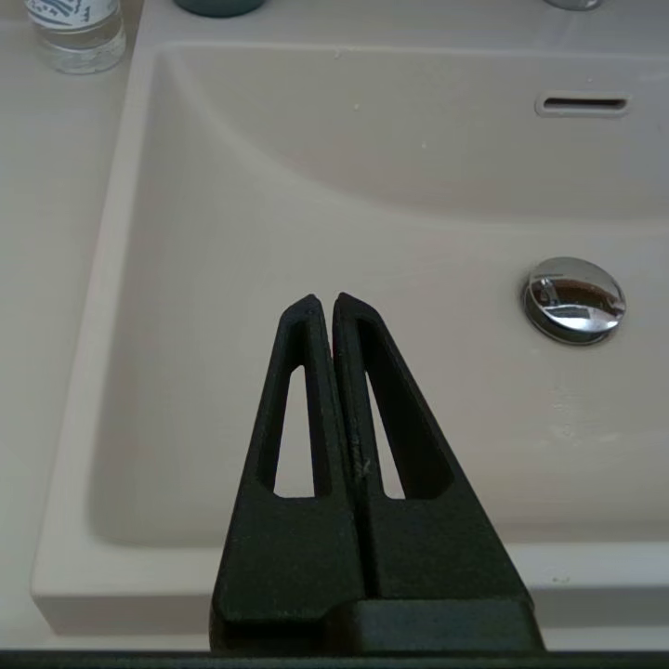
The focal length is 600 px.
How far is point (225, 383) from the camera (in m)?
0.35
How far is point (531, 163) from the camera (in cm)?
45.3
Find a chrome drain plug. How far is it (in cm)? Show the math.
Location: (574, 301)
Opposite edges: (525, 278), (618, 324)
Apparent size = √((618 - 525)² + (324 - 278)²) = 104 px
Physical size ≈ 7.0 cm
Depth = focal length · physical size / apparent size = 600 · 7.0 / 104 = 40.4 cm
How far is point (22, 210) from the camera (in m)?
0.38
